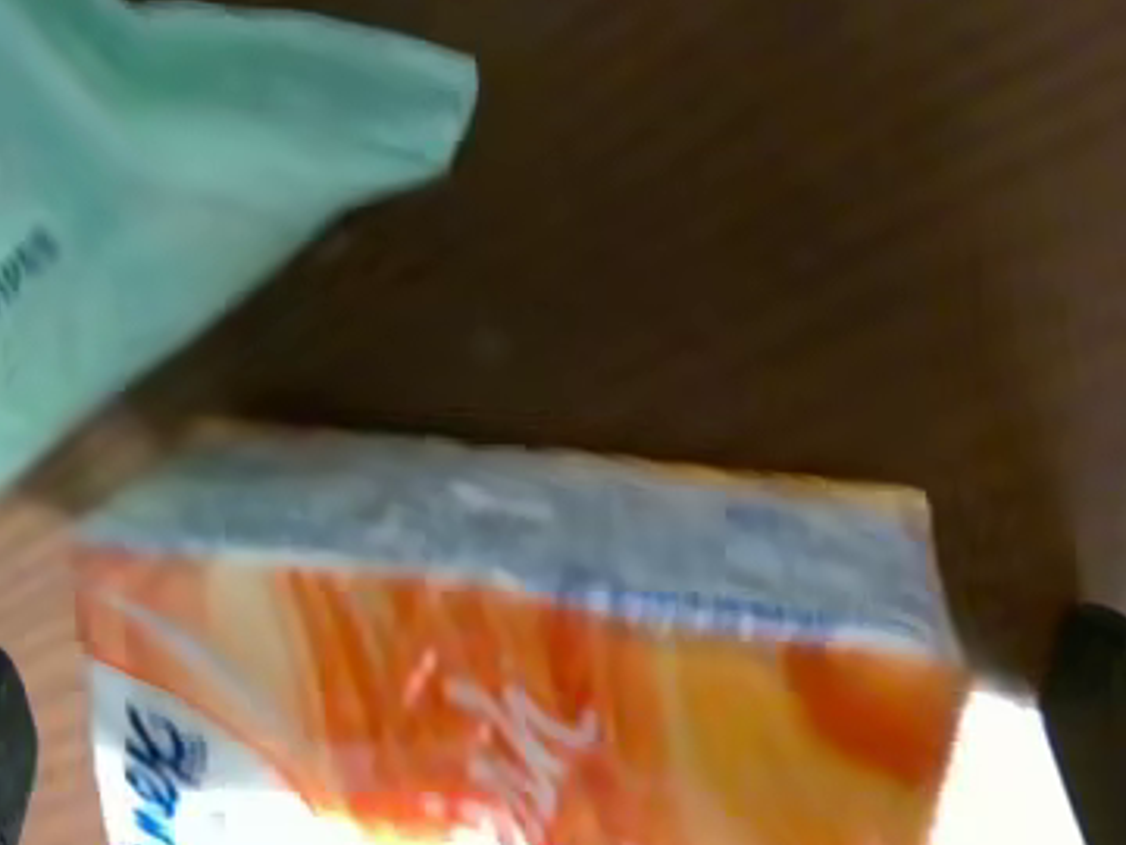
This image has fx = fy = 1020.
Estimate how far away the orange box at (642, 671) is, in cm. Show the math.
Physical size ≈ 6.7 cm
Edges: (95, 671), (961, 671)
Apparent size = 961 - 95 = 866 px
Depth = focal length * physical size / apparent size = 1020 * 6.7 / 866 = 7.9 cm
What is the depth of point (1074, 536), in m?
0.09
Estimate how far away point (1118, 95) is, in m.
0.08
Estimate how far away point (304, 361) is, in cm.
10.5
